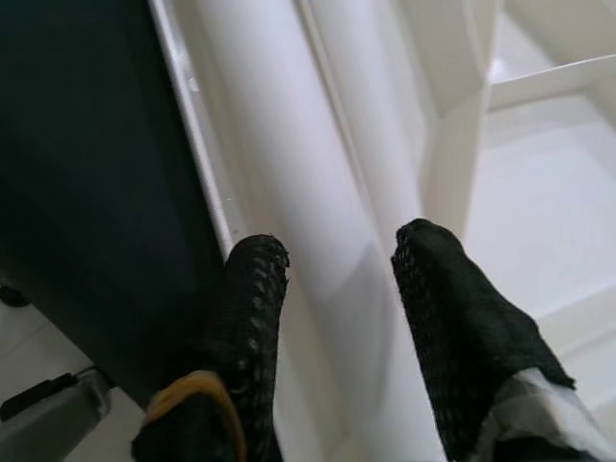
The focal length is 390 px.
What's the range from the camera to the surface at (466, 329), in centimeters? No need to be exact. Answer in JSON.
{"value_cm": 6}
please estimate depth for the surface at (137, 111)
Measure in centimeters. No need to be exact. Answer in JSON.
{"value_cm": 15}
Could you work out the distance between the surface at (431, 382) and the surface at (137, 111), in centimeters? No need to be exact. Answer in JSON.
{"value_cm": 14}
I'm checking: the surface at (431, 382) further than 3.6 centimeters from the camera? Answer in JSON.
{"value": true}
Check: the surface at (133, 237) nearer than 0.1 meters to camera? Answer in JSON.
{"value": false}
